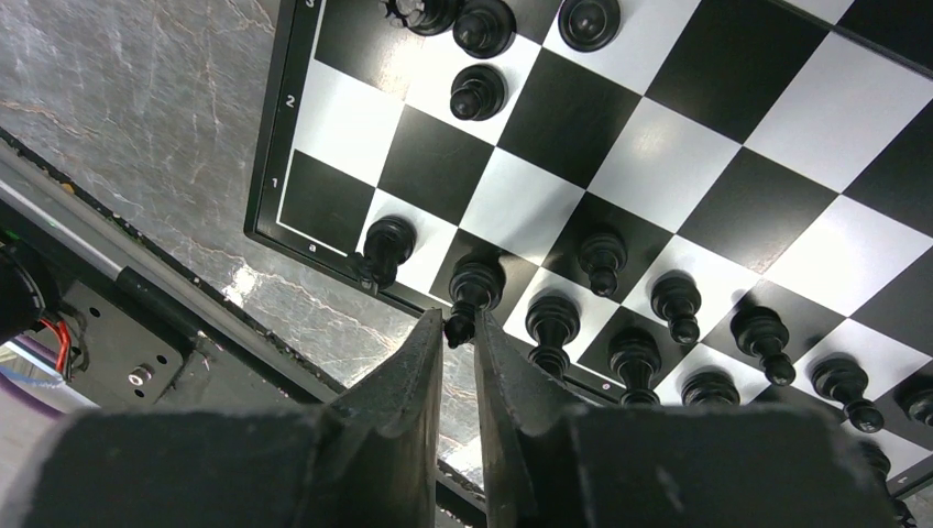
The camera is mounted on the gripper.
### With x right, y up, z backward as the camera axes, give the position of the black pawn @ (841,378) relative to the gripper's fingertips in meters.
0.128, -0.021, -0.008

